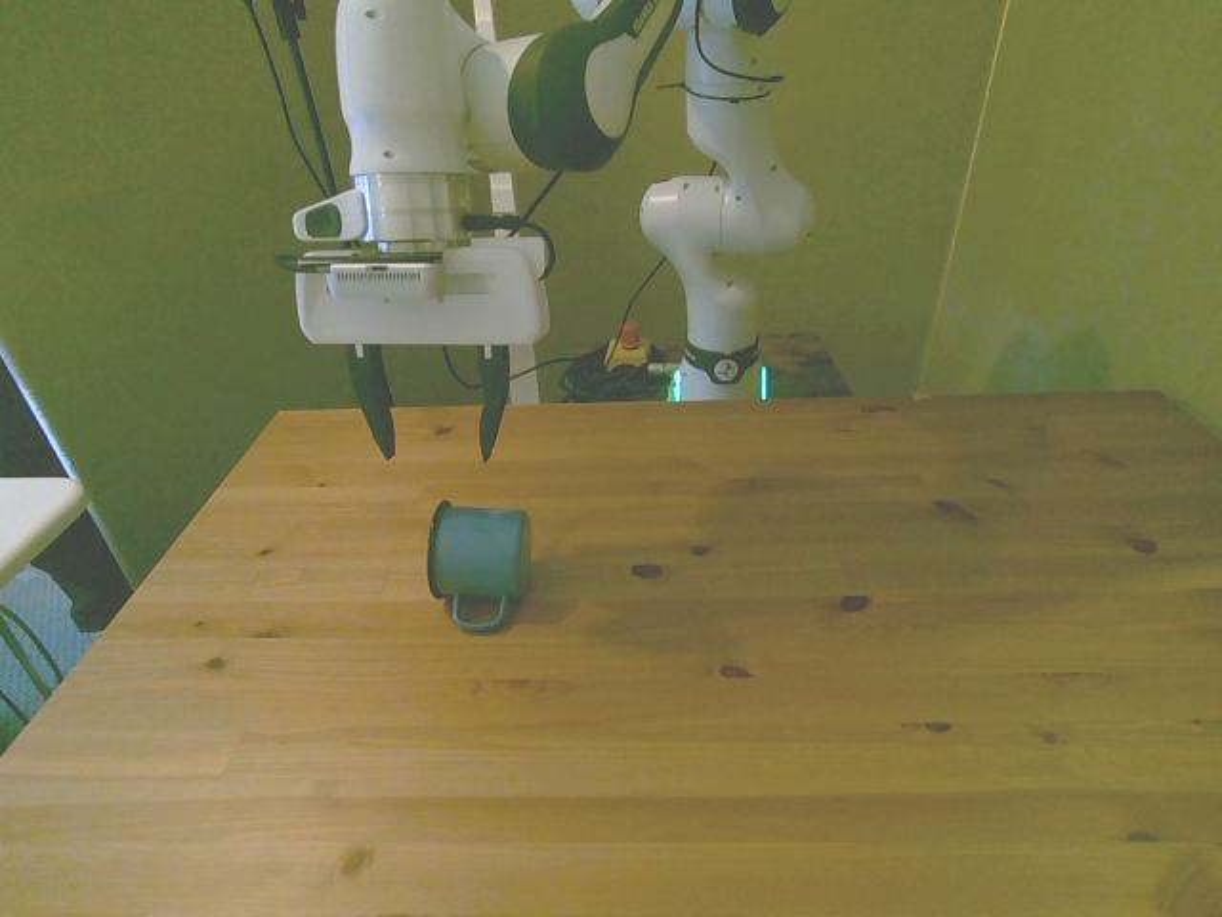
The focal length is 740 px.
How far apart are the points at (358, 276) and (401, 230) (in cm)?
6.8
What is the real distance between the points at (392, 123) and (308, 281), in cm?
14.4
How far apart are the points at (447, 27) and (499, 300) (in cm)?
18.9
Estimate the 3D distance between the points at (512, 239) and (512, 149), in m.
0.068
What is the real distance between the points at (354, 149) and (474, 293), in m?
0.129
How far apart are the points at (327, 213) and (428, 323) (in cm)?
10.6
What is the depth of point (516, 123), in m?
0.538
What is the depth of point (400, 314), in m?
0.581
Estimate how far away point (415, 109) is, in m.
0.513
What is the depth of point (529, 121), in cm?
52.8
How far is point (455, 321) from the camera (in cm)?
57.5
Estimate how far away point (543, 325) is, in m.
0.579
